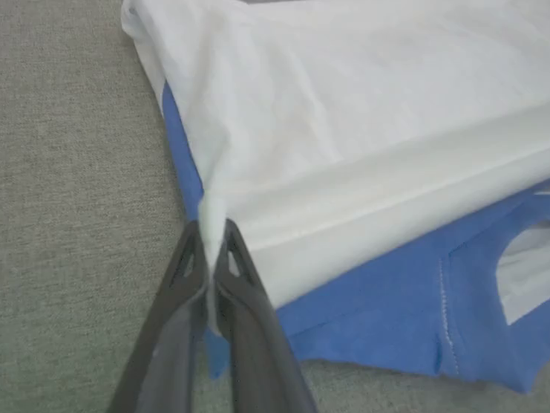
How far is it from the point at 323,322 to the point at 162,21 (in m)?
0.168

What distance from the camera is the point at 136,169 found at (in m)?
0.158

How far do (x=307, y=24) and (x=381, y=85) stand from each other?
61mm

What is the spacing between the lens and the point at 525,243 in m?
0.210

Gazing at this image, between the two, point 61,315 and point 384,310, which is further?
point 384,310

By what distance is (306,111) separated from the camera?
18.6 centimetres

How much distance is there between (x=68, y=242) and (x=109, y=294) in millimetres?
27

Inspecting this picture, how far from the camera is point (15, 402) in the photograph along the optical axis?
0.343 feet

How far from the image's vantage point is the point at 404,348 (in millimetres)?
152

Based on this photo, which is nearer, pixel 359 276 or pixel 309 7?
pixel 359 276

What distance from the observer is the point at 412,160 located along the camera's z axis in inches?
7.50

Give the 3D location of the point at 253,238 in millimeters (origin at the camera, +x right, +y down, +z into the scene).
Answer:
(-8, 12, 139)

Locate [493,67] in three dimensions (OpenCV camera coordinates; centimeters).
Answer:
(13.2, -8.6, 25.1)

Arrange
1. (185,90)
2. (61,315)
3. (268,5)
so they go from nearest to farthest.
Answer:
(61,315), (185,90), (268,5)

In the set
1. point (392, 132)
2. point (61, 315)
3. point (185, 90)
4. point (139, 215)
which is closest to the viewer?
point (61, 315)

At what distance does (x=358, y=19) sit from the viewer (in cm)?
25.1

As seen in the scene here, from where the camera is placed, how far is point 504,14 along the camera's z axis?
0.302 metres

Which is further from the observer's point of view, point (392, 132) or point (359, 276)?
point (392, 132)

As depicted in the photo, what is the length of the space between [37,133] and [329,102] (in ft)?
0.471

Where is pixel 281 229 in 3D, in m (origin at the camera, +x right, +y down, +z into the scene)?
(0.002, 0.009, 0.147)

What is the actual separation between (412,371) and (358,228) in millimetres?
57

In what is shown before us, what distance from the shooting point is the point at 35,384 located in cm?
10.9

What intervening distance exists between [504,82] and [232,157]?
18.5 centimetres
